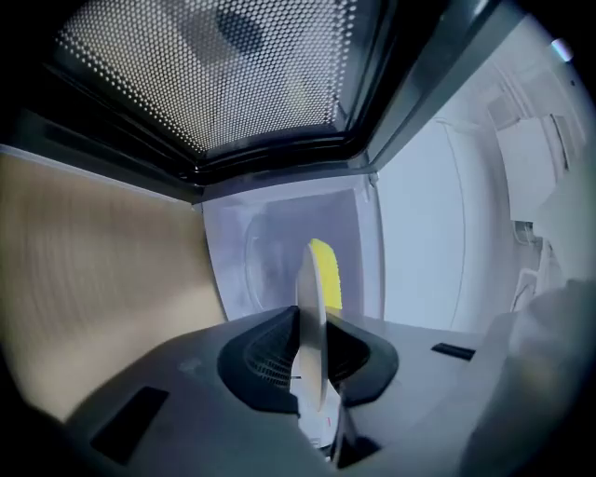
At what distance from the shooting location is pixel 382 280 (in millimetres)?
161

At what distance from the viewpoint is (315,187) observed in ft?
0.490

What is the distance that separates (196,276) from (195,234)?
0.174 feet

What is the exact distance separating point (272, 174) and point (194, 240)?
0.128 metres

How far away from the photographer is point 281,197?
0.157m

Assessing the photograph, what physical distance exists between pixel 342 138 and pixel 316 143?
22 mm

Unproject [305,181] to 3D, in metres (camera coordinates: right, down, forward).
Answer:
(0.006, -0.058, 0.137)

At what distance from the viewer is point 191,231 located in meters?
0.149

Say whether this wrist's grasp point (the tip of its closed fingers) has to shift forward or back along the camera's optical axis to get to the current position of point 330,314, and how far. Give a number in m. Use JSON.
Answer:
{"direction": "back", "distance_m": 0.028}

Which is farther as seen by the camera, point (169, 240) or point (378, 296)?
point (378, 296)

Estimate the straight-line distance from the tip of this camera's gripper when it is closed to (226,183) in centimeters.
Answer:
13.4

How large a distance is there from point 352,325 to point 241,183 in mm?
146

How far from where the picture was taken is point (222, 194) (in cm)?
13.9

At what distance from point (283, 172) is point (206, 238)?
0.466 ft

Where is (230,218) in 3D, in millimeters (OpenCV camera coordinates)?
(-96, -26, 182)

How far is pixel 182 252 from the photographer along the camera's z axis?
5.10 inches

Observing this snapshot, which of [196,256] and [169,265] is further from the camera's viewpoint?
[196,256]

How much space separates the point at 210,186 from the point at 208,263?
0.344ft

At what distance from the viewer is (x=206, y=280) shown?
0.160 m

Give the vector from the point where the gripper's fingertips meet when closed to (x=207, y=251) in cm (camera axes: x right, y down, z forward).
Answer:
(-13.7, -3.5, 6.3)

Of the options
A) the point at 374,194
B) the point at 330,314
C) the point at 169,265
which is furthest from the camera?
the point at 374,194

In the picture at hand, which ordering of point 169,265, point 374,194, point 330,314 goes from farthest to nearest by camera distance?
point 374,194 → point 169,265 → point 330,314

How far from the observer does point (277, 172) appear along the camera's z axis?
0.118 m

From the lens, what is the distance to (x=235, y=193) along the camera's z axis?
0.142 m

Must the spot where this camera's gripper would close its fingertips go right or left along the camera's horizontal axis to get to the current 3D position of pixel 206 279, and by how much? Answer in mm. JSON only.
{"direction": "left", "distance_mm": 131}

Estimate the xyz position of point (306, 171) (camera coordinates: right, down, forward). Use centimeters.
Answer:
(0.6, -6.0, 12.2)
